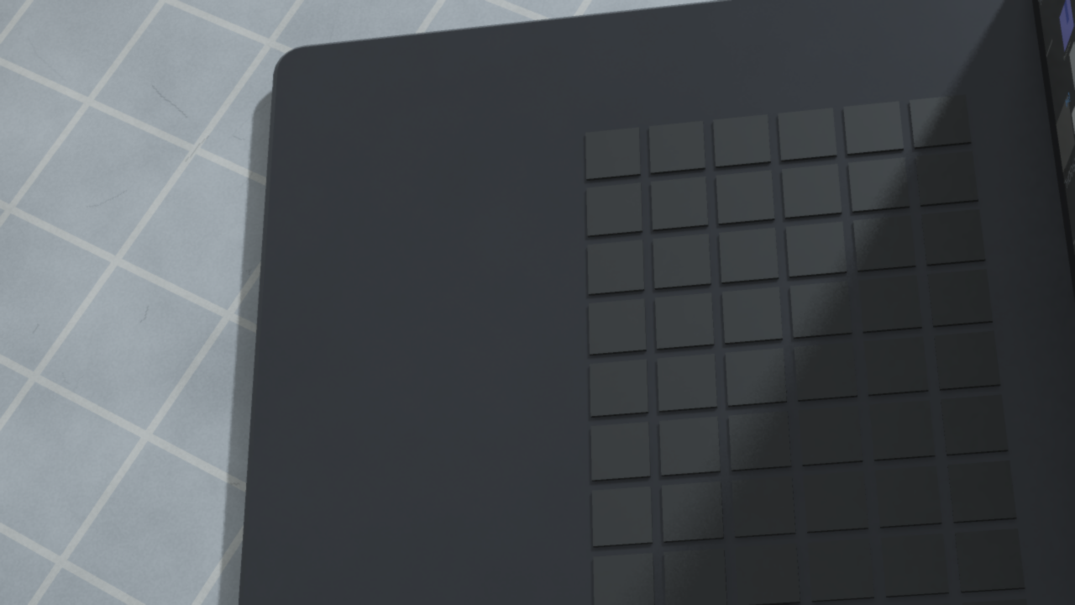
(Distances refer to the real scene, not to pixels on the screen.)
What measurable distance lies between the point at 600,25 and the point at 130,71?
157 mm

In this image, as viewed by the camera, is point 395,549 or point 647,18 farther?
point 647,18

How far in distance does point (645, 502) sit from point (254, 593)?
0.361 ft

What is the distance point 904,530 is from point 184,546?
20.3 cm

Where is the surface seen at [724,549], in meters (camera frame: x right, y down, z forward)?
(0.049, 0.065, 0.535)

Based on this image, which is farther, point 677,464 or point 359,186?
point 359,186

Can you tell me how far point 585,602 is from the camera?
1.758ft

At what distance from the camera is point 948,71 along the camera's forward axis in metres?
0.59

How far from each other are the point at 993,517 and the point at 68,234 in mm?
297

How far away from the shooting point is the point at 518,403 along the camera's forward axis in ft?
1.86

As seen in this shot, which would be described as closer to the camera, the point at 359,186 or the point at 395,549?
the point at 395,549

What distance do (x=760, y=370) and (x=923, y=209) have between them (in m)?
0.07

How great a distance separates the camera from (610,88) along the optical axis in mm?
607

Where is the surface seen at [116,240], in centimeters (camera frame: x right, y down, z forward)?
(-13.1, -1.9, 62.9)

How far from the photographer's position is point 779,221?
577 mm

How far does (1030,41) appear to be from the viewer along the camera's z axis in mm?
589

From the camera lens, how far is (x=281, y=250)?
602 millimetres

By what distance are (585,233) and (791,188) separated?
0.06 metres

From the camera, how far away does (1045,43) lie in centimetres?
57.7

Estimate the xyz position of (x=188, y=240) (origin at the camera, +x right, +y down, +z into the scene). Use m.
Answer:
(-0.108, -0.019, 0.625)

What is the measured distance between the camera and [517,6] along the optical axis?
642mm
